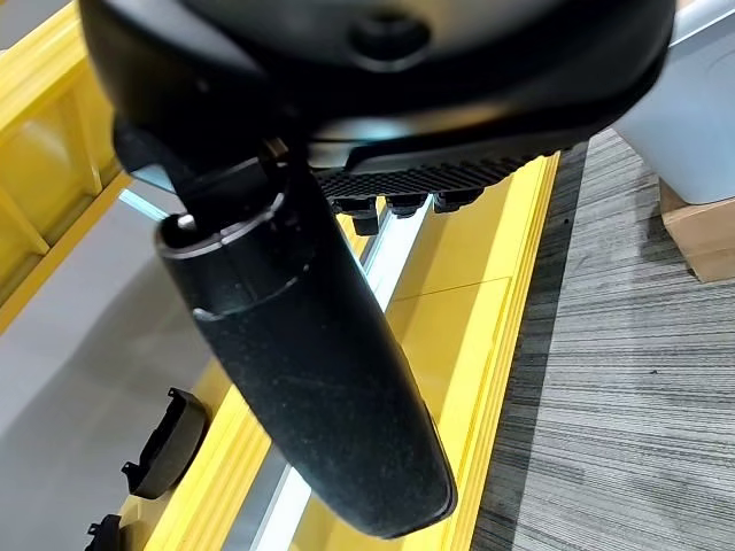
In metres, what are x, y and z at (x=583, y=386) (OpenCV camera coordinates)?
(0.432, 0.200, 0.681)

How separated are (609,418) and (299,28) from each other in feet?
2.537

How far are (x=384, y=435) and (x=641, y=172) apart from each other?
3.504ft

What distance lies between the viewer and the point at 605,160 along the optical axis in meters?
0.966

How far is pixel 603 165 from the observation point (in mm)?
962

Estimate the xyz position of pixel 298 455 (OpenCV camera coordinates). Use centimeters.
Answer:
(-1.5, 3.8, 7.7)

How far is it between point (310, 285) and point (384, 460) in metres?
0.049

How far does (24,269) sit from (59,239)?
6.9 centimetres

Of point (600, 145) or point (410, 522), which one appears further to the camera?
point (600, 145)

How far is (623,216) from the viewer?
824 mm

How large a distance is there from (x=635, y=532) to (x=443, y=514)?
62.8 centimetres

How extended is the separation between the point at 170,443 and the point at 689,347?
2.688 ft

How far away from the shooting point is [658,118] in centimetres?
42.0

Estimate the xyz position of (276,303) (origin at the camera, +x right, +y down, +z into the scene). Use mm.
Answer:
(-16, 3, 62)

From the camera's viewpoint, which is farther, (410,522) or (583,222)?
(583,222)

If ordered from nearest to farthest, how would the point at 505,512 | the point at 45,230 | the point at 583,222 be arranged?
the point at 45,230
the point at 505,512
the point at 583,222

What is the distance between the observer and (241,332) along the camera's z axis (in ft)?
0.207

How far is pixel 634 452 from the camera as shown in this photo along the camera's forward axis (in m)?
0.560

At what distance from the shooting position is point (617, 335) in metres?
0.684

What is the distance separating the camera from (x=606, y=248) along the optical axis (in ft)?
2.657

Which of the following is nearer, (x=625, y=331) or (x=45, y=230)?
(x=45, y=230)

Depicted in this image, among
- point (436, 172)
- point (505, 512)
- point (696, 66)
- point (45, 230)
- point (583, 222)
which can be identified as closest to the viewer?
point (436, 172)

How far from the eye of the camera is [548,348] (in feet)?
2.577
